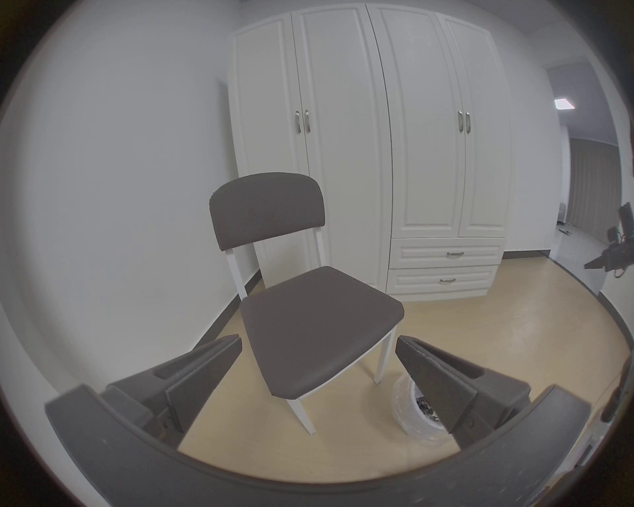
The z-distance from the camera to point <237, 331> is ninety-four centimetres.
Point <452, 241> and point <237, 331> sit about one hundred thirty-six centimetres from each other.
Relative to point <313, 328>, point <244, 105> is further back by twenty-eight centimetres.
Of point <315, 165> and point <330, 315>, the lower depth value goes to point <330, 315>.
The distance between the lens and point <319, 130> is sixty-nine centimetres.
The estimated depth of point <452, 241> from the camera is seventy-nine centimetres.
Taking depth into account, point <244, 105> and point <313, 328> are one hundred six centimetres apart.
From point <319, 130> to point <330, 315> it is seventy-eight centimetres.
